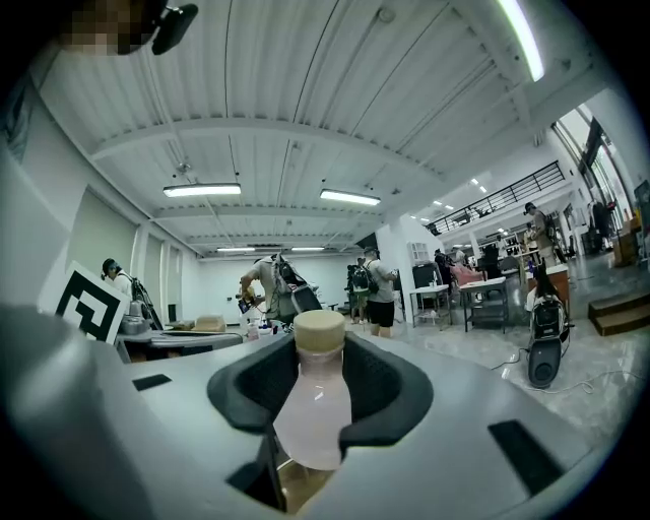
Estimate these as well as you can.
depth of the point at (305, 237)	4.756 metres
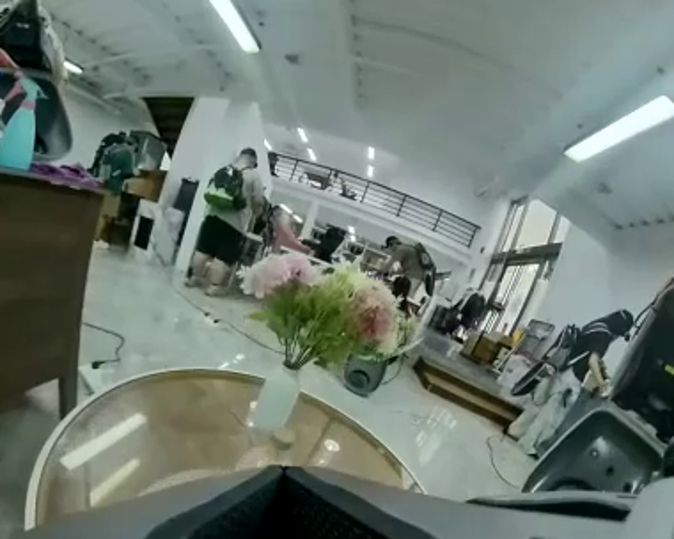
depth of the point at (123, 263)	2.455 metres
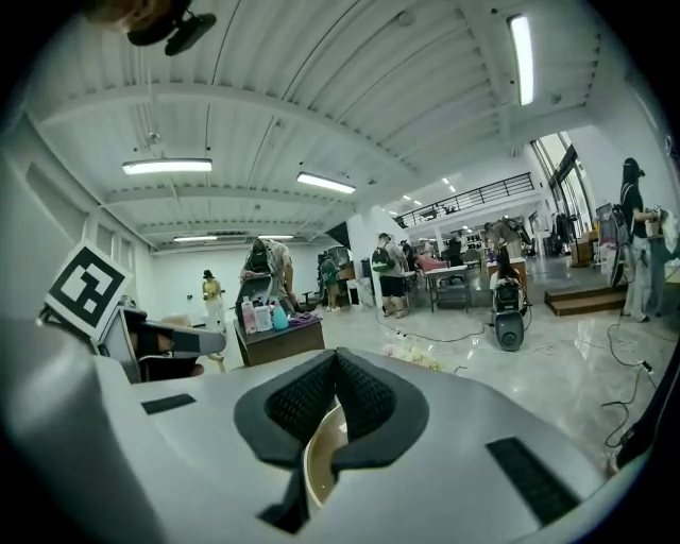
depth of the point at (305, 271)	5.187 metres
